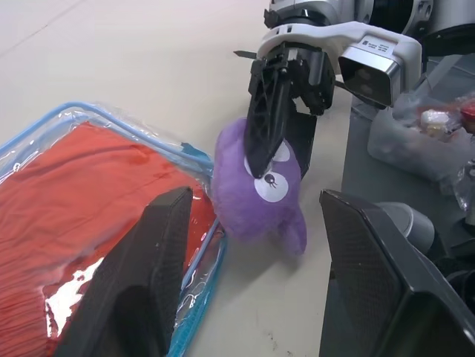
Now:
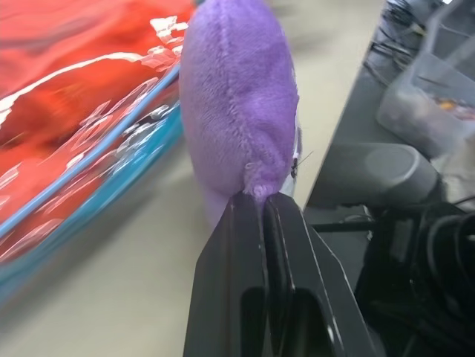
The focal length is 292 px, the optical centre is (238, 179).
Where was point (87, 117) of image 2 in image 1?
hidden
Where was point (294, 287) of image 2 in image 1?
on the gripper
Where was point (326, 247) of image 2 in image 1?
on the gripper
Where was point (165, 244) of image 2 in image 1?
out of view
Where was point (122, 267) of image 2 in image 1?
out of view
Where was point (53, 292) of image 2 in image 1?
out of view
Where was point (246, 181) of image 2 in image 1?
moved
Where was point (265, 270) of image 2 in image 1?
on the gripper
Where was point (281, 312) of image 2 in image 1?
on the gripper
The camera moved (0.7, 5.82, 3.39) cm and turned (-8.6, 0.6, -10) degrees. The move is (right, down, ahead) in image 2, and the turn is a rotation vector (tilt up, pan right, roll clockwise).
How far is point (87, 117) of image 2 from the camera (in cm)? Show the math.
Match in image 1: hidden, so can't triangulate
Depth by eye ≈ 16.3 cm
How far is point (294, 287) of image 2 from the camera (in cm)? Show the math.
Match in image 1: it moves with the camera, so can't triangulate
Depth by eye ≈ 5.9 cm
